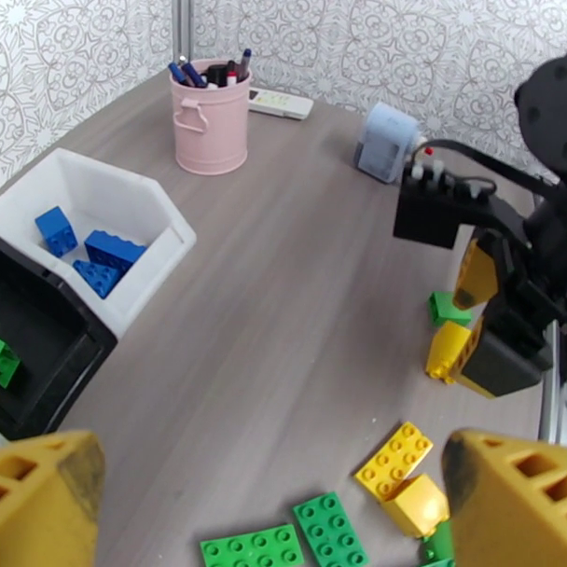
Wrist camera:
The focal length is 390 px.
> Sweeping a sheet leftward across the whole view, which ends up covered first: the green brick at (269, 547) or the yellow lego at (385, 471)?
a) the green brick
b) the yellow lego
b
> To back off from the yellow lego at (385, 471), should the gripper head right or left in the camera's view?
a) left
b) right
a
